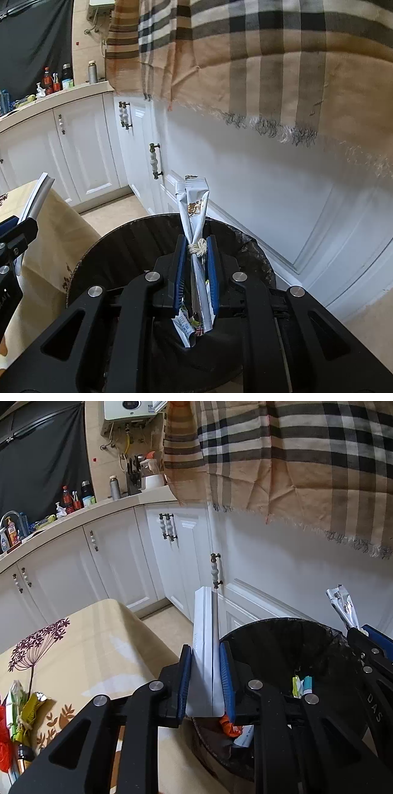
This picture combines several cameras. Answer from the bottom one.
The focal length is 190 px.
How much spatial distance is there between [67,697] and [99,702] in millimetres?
157

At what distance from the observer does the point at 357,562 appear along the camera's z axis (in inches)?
8.48

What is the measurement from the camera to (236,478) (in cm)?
29.0

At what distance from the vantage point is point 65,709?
0.138 metres

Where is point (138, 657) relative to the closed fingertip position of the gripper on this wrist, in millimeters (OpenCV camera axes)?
(-74, 28, 68)

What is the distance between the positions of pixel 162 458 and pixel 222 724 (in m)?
0.576

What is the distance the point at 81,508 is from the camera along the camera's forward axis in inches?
46.10

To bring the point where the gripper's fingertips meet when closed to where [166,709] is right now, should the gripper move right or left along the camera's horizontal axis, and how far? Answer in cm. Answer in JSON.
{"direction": "left", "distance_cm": 1.9}

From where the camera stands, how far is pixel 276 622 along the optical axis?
0.315 m

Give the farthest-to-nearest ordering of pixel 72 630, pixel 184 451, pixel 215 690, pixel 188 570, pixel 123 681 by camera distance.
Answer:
1. pixel 188 570
2. pixel 184 451
3. pixel 72 630
4. pixel 123 681
5. pixel 215 690

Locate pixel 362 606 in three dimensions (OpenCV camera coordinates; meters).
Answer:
(0.294, 0.013, 0.230)

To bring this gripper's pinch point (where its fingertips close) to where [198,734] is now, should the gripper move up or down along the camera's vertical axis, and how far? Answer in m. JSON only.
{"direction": "down", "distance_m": 0.118}

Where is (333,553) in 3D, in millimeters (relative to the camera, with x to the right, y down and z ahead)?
(237, -79, 252)

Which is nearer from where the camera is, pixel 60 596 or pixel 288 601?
pixel 288 601

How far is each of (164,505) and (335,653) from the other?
2.549 feet

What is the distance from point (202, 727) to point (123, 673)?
0.119 meters

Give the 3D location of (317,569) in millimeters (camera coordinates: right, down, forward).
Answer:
(227, -56, 295)

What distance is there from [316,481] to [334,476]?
1.24 inches

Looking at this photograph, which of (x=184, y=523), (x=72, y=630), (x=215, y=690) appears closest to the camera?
(x=215, y=690)

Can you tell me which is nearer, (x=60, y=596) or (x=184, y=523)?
(x=184, y=523)

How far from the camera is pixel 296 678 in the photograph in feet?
1.018

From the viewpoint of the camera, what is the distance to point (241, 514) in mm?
404

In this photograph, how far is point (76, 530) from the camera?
0.773 metres

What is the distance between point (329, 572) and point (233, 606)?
1.172ft

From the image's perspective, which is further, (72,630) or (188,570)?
(188,570)

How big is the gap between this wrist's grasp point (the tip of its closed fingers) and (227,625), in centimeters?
57.2

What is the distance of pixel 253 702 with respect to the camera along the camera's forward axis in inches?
2.67
